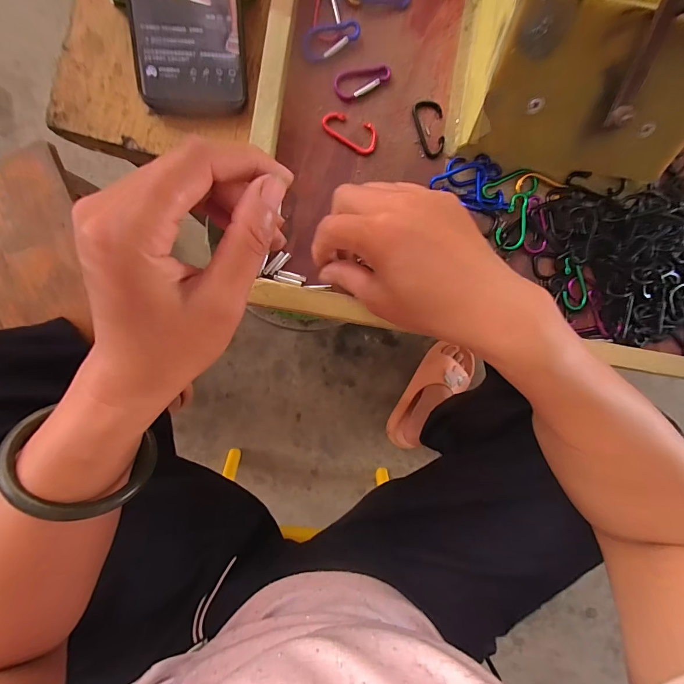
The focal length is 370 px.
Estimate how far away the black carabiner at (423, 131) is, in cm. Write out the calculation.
Opposite edges: (425, 100), (434, 160)
Actual size ≈ 4.7 cm
Size in the image = √((434 − 425)² + (160 − 100)²) = 61 px
Depth = focal length × actual size ÷ size in the image = 370 × 4.7 ÷ 61 = 28.5 cm
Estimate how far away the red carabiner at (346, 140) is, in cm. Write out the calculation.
Opposite edges: (321, 123), (377, 143)
Actual size ≈ 4.6 cm
Size in the image = √((377 − 321)² + (143 − 123)²) = 59 px
Depth = focal length × actual size ÷ size in the image = 370 × 4.6 ÷ 59 = 28.8 cm
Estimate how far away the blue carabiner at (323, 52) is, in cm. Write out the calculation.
Opposite edges: (302, 45), (359, 35)
Actual size ≈ 4.4 cm
Size in the image = √((359 − 302)² + (45 − 35)²) = 58 px
Depth = focal length × actual size ÷ size in the image = 370 × 4.4 ÷ 58 = 28.1 cm
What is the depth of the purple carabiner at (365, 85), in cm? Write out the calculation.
Opposite edges: (334, 91), (391, 72)
Actual size ≈ 4.6 cm
Size in the image = √((391 − 334)² + (91 − 72)²) = 60 px
Depth = focal length × actual size ÷ size in the image = 370 × 4.6 ÷ 60 = 28.4 cm
